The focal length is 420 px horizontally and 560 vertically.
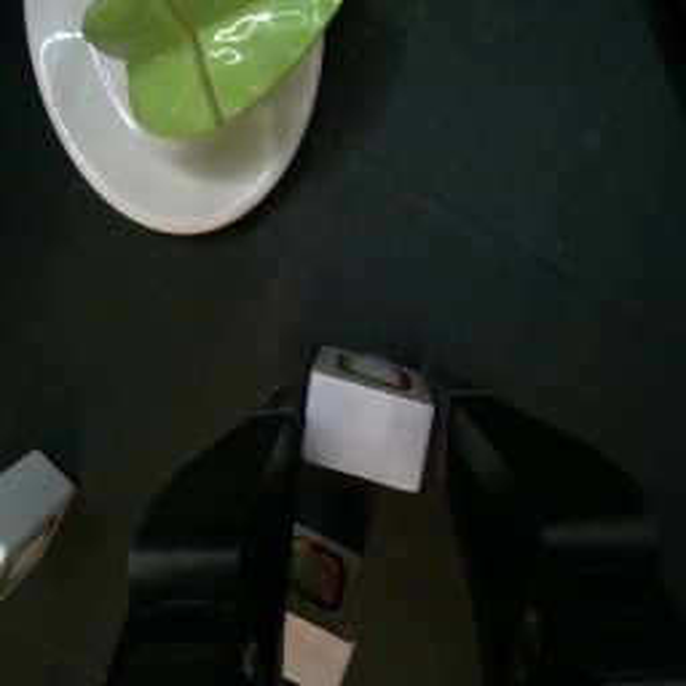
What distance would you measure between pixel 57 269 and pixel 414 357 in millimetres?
143

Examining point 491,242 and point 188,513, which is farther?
point 491,242

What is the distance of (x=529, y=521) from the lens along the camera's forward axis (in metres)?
0.076

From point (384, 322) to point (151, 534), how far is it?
10.0 cm

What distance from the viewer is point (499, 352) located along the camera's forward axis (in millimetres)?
151

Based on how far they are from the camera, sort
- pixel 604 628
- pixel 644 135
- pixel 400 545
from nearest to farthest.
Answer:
pixel 604 628, pixel 644 135, pixel 400 545

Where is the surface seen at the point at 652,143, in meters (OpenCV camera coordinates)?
(0.099, -0.048, 0.133)

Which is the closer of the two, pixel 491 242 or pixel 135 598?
pixel 135 598

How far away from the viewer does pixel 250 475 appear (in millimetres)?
86

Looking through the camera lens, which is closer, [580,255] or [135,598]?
[135,598]

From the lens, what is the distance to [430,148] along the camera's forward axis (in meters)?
0.143

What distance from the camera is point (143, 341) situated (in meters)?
0.166

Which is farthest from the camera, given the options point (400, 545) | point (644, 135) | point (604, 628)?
point (400, 545)

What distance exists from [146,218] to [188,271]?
0.067 ft

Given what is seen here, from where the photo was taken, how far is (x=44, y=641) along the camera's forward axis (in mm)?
200

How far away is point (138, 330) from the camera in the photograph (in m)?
0.165

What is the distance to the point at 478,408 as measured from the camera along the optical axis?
10.7 centimetres

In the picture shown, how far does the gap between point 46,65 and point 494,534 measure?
18.6cm

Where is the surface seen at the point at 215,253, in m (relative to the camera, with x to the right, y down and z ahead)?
(-0.048, -0.026, 0.158)

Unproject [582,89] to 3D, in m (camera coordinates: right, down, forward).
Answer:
(0.077, -0.061, 0.134)

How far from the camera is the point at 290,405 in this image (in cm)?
11.7

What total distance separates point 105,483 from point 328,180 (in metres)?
0.134
